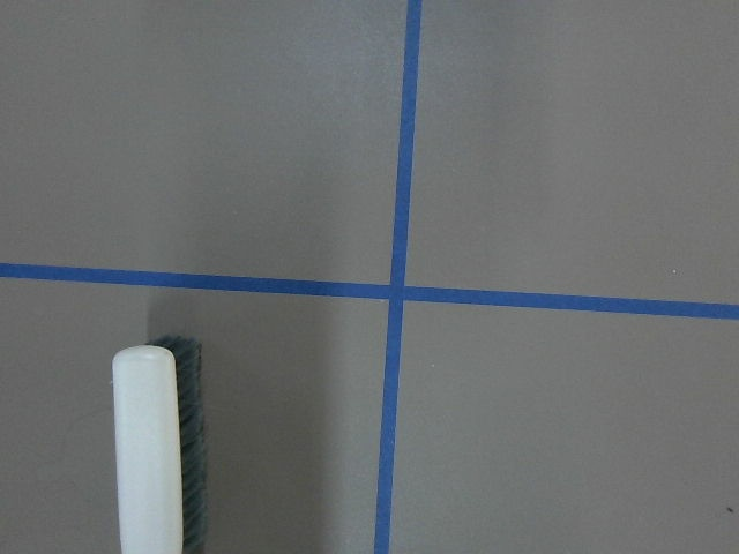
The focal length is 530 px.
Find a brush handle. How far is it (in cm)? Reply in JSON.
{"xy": [144, 377], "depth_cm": 31.7}
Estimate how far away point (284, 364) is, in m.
0.370
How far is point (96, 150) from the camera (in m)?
0.375
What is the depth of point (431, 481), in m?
0.365
